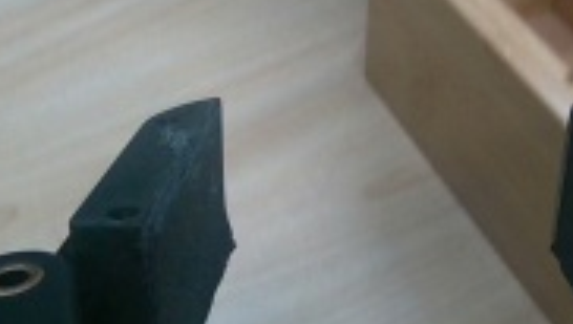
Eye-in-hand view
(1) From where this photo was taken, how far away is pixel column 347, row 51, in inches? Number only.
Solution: 10.6
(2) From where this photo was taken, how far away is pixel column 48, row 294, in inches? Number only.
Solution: 2.6
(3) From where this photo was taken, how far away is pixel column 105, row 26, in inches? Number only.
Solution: 11.3
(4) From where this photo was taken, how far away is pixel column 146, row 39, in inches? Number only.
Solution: 11.0
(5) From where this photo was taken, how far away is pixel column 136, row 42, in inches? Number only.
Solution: 11.0
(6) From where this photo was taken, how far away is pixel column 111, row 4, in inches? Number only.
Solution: 11.5
